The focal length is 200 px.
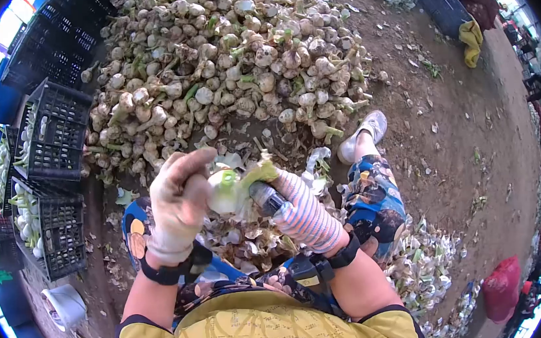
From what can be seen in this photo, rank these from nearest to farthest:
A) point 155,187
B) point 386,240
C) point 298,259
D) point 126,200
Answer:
1. point 155,187
2. point 298,259
3. point 386,240
4. point 126,200

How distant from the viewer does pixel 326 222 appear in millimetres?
224

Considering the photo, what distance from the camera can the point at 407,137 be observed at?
26.07 inches

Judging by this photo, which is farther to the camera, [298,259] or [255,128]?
[255,128]

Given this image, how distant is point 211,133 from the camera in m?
0.583

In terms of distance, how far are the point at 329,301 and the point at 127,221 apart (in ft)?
1.422

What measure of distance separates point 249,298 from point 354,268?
0.183 meters

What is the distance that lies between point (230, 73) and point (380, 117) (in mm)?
512

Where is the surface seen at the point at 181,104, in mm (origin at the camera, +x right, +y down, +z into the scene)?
(-268, -196, 544)

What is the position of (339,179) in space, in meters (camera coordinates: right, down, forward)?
(0.229, 0.035, 0.638)

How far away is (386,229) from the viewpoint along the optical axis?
0.272 m

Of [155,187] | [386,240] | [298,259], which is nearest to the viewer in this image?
[155,187]

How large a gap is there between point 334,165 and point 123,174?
75.0 cm

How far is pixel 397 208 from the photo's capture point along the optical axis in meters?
0.282

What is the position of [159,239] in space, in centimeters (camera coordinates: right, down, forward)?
(-13.4, 8.4, 20.5)

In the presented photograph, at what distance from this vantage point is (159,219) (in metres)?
0.199

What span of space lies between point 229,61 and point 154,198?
46.2 cm

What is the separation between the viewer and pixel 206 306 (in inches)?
11.47

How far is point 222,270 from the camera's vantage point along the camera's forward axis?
14.42 inches

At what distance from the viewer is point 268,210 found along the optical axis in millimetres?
213

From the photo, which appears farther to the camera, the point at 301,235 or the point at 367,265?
the point at 367,265

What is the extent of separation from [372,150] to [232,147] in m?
0.412
